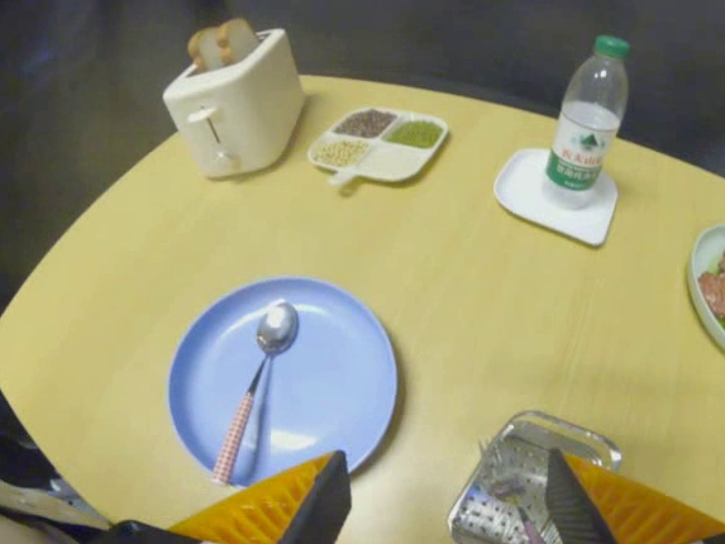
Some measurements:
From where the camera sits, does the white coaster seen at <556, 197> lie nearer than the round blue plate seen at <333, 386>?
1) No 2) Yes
1
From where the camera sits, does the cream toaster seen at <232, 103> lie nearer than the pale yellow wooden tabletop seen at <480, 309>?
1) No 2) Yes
1
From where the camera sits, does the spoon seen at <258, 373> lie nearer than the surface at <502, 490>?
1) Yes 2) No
2
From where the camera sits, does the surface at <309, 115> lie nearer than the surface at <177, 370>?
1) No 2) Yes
1
